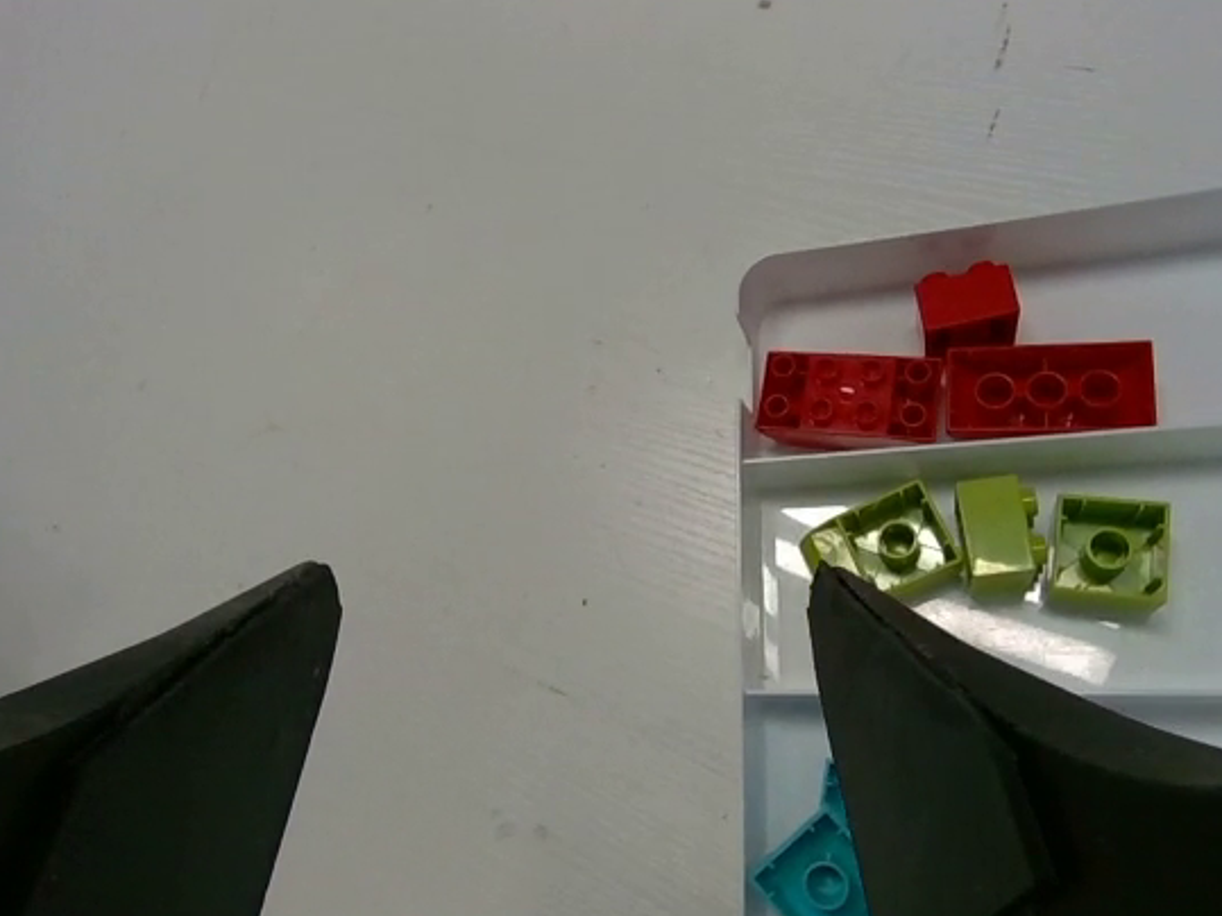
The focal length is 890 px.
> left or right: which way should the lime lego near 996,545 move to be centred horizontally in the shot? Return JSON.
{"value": "left"}
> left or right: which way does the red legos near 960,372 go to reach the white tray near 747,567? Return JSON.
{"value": "left"}
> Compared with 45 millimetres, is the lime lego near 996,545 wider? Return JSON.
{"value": false}
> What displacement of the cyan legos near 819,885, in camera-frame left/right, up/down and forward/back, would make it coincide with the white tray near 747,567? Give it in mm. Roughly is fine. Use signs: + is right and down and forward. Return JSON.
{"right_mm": -12, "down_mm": -89, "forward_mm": 65}
